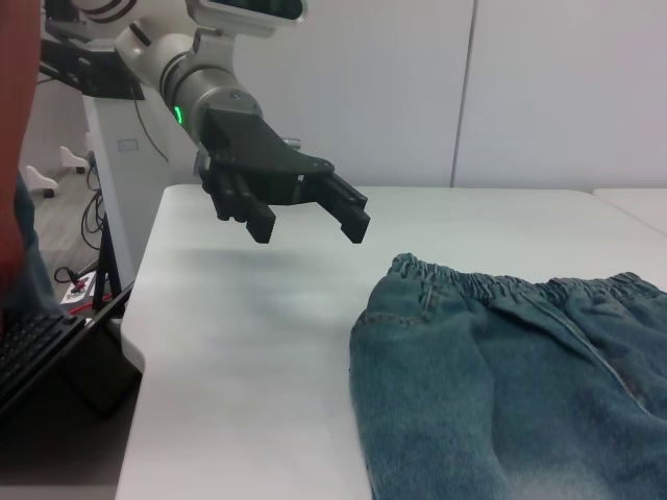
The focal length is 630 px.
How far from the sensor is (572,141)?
2.872ft

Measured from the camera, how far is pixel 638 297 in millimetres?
515

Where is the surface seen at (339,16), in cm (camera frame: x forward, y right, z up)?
(76.1, -0.2, 28.2)

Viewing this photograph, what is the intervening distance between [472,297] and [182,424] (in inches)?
9.59

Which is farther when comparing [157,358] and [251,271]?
[251,271]

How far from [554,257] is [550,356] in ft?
0.790

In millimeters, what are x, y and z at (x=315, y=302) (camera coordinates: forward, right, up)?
(533, -21, -43)

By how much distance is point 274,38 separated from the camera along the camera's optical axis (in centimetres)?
76.3

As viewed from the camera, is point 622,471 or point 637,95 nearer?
point 622,471

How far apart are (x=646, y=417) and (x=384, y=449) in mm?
158

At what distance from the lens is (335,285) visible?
0.566 m

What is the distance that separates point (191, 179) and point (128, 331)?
0.408 m

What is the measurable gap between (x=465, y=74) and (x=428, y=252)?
0.934 ft

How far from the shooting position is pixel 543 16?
790mm

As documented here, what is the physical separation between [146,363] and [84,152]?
3.224m

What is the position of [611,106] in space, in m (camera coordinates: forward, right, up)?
(0.859, 0.365, 0.195)

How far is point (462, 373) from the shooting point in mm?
414

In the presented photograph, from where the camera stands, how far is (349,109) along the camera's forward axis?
0.816 metres

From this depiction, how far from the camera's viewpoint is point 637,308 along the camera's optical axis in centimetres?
50.3

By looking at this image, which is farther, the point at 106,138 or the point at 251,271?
the point at 106,138

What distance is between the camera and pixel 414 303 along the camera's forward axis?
19.05 inches

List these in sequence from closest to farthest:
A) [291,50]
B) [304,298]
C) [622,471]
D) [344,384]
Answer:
[622,471] < [344,384] < [304,298] < [291,50]

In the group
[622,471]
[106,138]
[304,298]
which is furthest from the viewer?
[106,138]
